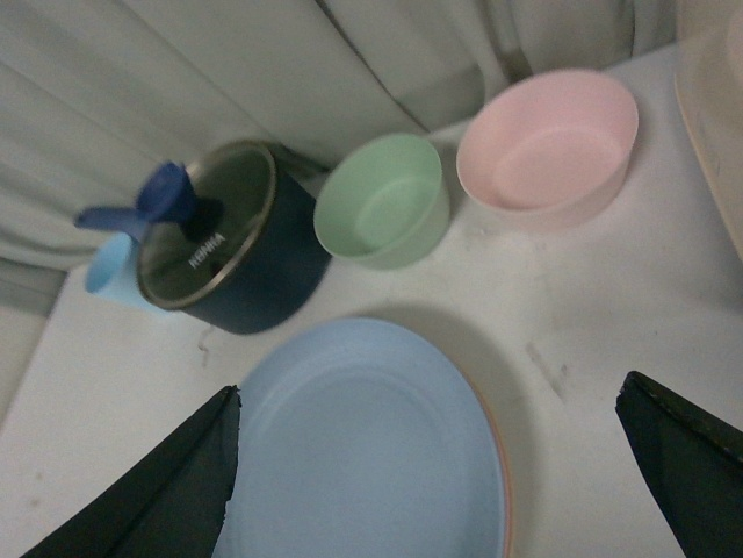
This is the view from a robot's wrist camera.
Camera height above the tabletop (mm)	293
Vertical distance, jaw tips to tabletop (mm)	205
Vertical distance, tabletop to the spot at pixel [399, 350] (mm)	29
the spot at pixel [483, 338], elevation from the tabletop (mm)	0
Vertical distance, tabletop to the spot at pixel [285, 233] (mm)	62
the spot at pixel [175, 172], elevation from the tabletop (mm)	133
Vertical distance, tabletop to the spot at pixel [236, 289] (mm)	71
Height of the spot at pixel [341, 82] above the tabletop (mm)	101
